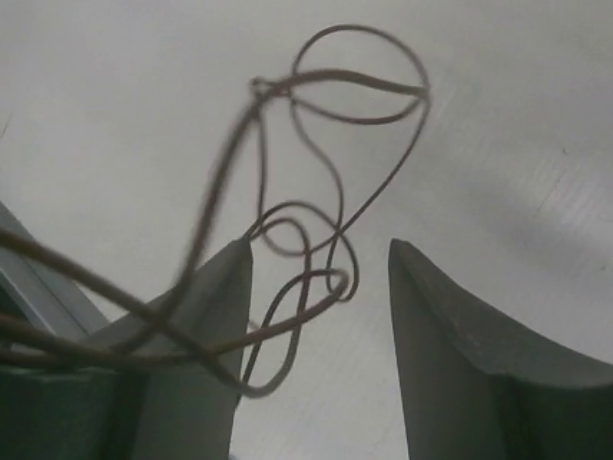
estimated depth of the surface at column 95, row 108 (cm): 36.7
range to the surface at column 205, row 208 (cm): 32.1
the surface at column 285, row 393 z-depth (cm): 29.6
depth at the surface at column 261, row 314 (cm): 30.3
distance from camera to the surface at column 596, row 416 (cm): 4.4
the surface at column 290, row 151 depth value (cm): 29.2
the surface at column 317, row 198 z distance from camera (cm): 28.5
point-to-point distance the surface at column 95, row 108–the surface at column 285, row 393 (cm): 22.1
